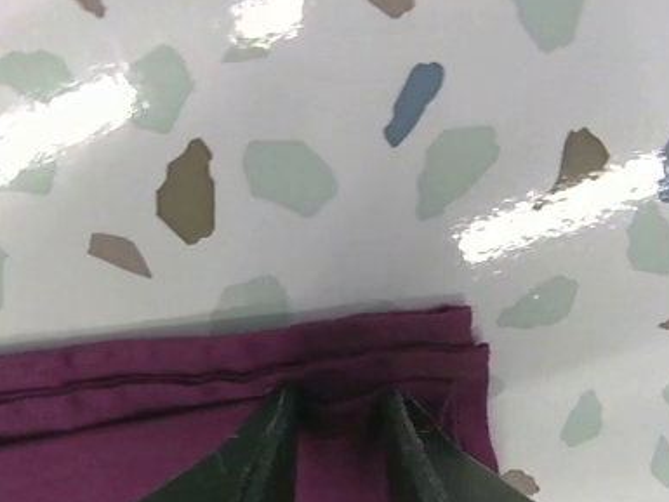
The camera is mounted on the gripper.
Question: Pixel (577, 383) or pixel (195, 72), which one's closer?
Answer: pixel (195, 72)

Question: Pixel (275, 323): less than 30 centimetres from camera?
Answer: yes

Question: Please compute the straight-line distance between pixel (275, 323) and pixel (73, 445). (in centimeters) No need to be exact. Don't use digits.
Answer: five centimetres

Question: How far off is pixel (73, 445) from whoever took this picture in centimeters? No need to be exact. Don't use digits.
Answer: fifteen centimetres

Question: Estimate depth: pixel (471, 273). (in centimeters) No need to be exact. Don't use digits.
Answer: fourteen centimetres

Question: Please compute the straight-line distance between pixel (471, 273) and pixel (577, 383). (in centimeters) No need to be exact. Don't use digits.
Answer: four centimetres

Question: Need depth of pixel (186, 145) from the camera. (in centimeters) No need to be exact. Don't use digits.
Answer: thirteen centimetres

